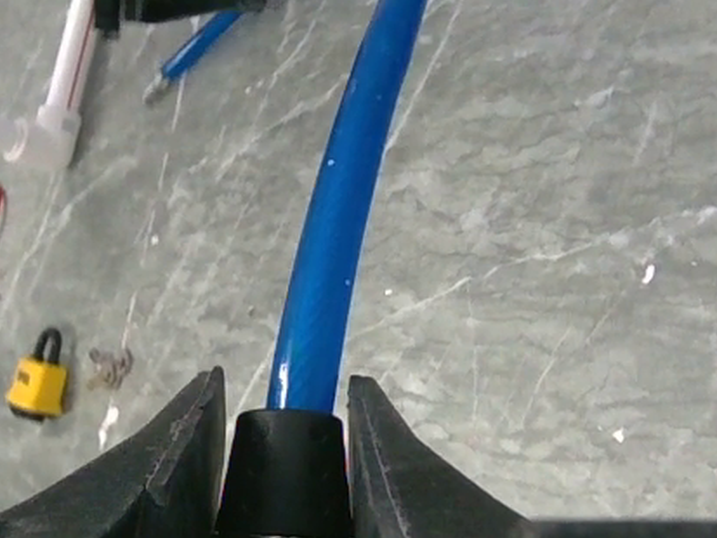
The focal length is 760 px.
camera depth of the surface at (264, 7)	493 mm
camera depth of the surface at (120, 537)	69 mm
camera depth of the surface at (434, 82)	402 mm
